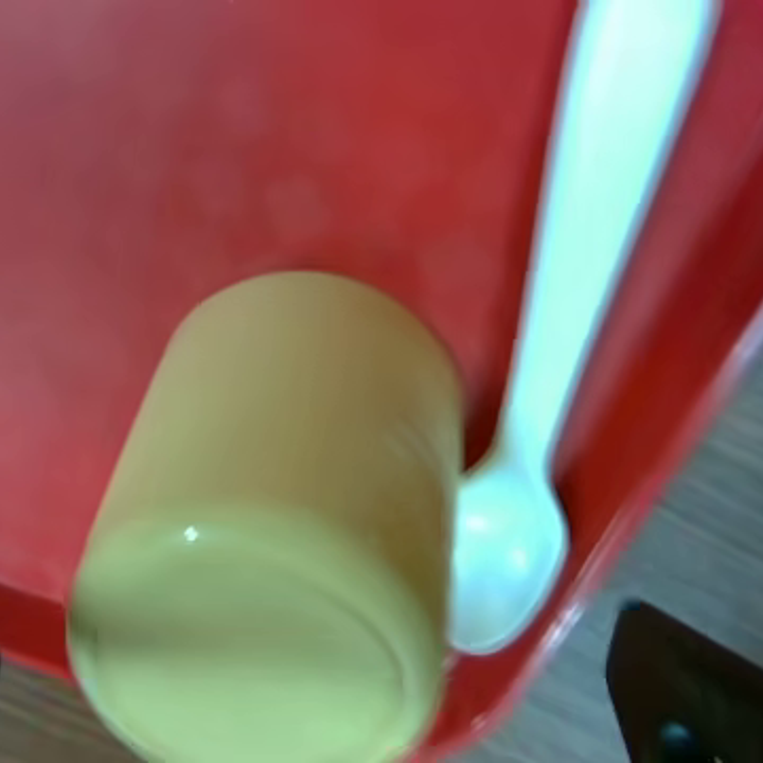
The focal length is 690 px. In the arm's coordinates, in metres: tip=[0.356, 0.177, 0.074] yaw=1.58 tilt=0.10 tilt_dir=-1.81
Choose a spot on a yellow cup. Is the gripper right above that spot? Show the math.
Yellow cup: pixel (255, 628)
Spot straight below the gripper: (297, 595)
Offset right in the picture: about -0.007 m
Offset up in the picture: about -0.007 m
Picture right, in the arm's axes = (cos(yaw), sin(yaw)) = (cos(1.58), sin(1.58)) = (-0.009, 1.000)
Picture up, in the arm's axes = (-sin(yaw), cos(yaw)) = (-1.000, -0.009)
Move = offset right * picture right + offset up * picture up = -0.007 * (-0.009, 1.000) + (-0.007) * (-1.000, -0.009) = (0.007, -0.007) m
Target = tip + move = (0.356, 0.177) + (0.007, -0.007) = (0.363, 0.170) m
Length of the move = sqrt(0.007^2 + (-0.007)^2) = 0.010 m
Lined up (within 0.02 m)? 0.010 < 0.02, so yes
